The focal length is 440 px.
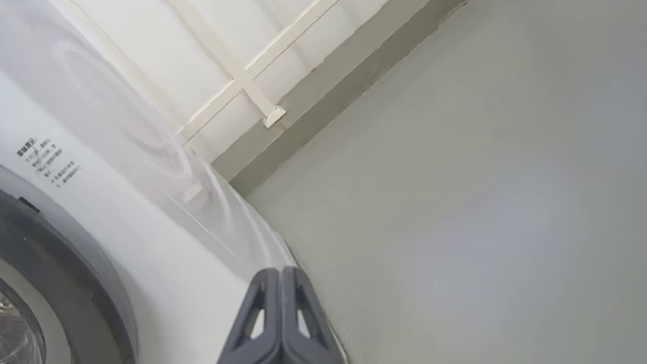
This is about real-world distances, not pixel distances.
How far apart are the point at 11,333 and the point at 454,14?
1.139 meters

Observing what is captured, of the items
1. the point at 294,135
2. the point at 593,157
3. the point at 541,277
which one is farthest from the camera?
the point at 294,135

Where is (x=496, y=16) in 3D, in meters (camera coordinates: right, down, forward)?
(0.366, -0.355, 1.023)

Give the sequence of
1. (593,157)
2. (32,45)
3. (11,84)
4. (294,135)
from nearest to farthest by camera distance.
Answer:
(11,84) → (32,45) → (593,157) → (294,135)

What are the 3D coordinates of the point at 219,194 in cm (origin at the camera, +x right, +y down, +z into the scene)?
(-14.2, 1.5, 58.6)

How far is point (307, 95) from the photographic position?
3.972 feet

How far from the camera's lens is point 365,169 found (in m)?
0.928

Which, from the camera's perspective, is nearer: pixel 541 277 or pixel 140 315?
pixel 140 315

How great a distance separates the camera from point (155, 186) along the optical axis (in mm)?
404

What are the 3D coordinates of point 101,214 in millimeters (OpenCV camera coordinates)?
(-195, 28, 367)

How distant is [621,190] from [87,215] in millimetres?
583

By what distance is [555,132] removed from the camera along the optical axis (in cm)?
68.5

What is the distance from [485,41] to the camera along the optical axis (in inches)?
38.67

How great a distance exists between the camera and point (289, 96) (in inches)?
49.99

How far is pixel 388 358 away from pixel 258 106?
81.6 cm

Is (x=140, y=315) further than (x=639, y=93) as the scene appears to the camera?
No

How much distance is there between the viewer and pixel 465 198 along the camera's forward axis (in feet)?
2.296

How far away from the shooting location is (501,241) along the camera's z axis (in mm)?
607

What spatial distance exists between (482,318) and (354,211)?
34.6 cm

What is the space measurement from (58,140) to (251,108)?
0.928m

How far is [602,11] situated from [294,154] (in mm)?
685

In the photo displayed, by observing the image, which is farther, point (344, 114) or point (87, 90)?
point (344, 114)

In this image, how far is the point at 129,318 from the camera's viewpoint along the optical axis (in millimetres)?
381
